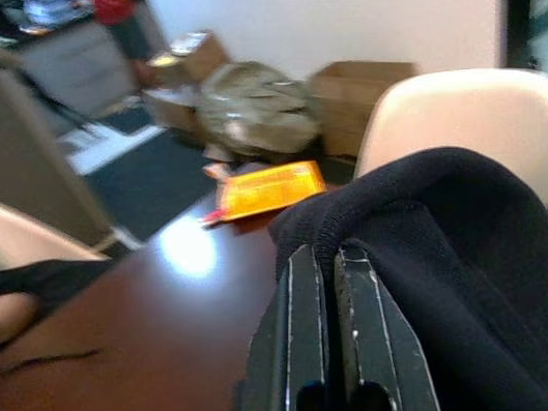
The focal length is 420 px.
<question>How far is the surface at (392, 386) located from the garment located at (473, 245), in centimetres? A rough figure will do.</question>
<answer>8 cm</answer>
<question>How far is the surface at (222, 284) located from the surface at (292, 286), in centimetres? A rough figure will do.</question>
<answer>41 cm</answer>
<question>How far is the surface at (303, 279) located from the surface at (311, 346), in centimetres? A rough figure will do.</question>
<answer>2 cm</answer>
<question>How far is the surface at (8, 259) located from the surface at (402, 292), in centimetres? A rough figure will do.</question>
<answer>94 cm</answer>
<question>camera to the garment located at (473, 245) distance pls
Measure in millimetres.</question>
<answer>131 mm</answer>
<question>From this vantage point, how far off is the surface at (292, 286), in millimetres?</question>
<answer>84 mm</answer>
